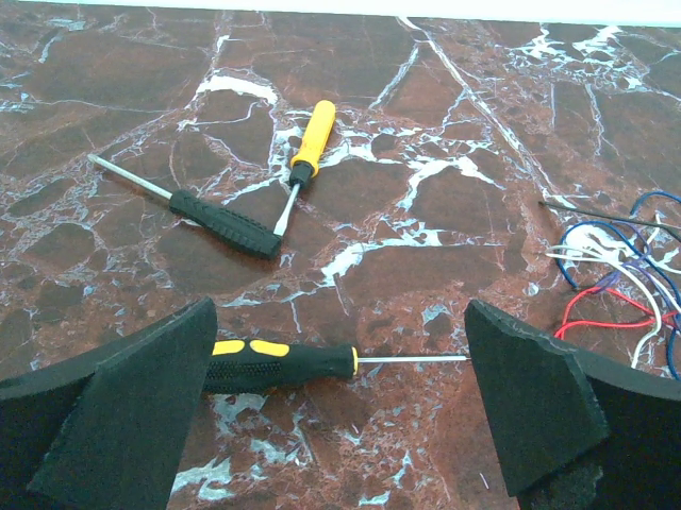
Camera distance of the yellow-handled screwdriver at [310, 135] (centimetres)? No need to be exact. 29
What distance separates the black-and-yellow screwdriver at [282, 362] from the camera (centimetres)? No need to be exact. 20
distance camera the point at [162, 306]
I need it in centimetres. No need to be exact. 23
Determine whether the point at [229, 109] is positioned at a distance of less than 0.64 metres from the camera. Yep
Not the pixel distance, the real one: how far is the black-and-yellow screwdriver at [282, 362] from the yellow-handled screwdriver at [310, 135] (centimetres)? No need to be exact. 17
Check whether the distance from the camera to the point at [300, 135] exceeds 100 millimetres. Yep
